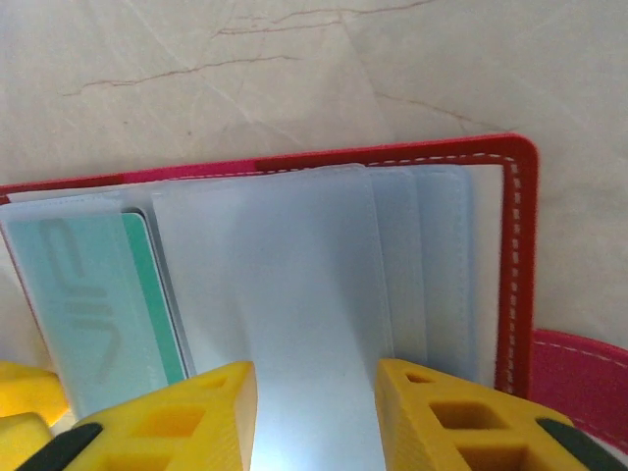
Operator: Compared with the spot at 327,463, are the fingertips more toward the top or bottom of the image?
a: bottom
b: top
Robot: b
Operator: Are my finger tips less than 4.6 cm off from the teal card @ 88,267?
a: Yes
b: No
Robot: b
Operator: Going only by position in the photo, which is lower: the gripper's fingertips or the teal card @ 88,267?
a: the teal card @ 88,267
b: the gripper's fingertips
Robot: b
